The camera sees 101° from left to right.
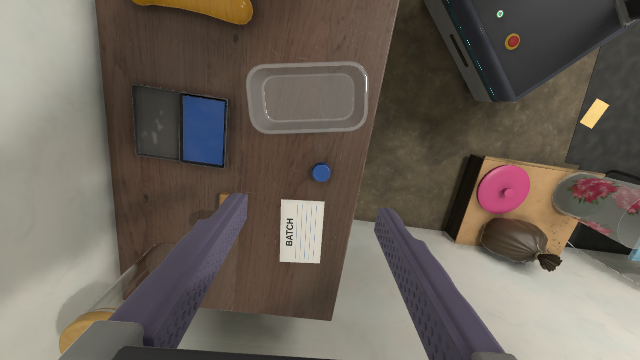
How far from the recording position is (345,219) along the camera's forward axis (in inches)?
18.85

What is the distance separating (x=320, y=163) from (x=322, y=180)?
0.093 feet

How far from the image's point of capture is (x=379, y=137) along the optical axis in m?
1.218

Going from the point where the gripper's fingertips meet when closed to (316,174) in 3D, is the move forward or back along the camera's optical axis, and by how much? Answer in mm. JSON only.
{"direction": "forward", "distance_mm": 271}

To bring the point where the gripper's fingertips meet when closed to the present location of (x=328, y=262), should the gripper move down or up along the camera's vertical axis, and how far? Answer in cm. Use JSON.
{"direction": "down", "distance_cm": 13.7}

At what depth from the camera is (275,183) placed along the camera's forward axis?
1.490 feet

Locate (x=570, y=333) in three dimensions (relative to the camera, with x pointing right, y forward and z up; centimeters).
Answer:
(76.7, 81.1, -47.0)

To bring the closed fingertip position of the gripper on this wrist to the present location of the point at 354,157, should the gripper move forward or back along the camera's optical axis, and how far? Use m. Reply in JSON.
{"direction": "forward", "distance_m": 0.276}

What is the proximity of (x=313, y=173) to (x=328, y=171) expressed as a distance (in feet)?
0.082

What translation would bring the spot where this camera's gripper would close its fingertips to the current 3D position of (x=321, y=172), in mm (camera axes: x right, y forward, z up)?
(7, 270, 33)

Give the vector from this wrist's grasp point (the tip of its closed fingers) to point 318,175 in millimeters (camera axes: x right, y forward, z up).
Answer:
(2, 271, 28)

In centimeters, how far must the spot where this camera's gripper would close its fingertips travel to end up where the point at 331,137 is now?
28.1

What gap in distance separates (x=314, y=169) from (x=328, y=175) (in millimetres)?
25

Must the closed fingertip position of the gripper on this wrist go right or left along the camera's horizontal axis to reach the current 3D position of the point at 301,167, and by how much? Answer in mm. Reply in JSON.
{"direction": "left", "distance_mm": 26}

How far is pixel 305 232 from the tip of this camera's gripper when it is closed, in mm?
325

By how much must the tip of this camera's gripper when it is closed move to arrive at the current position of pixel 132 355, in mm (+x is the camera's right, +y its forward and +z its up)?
(-32, -115, -14)

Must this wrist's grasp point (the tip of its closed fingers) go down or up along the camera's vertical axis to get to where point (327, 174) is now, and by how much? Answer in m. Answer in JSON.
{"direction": "up", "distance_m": 0.030}

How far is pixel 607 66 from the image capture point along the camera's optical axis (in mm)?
1142

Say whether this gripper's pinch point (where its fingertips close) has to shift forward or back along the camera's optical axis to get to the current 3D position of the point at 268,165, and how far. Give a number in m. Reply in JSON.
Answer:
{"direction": "forward", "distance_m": 0.277}

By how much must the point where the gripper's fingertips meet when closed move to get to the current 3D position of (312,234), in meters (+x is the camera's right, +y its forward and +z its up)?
(-0.009, 0.317, -0.079)
